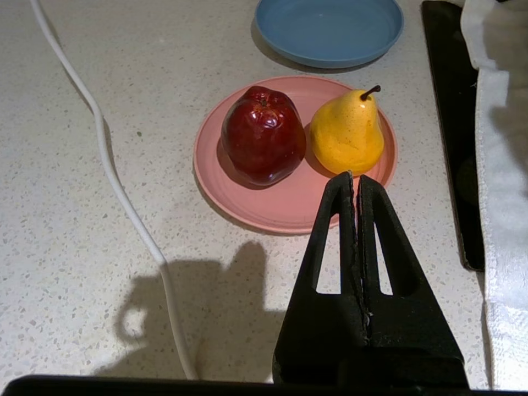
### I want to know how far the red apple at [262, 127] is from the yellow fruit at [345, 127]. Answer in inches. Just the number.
2.8

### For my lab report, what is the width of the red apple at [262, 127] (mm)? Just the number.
74

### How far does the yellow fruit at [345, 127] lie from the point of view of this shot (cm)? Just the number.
30.6

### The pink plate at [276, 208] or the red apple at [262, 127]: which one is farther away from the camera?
pink plate

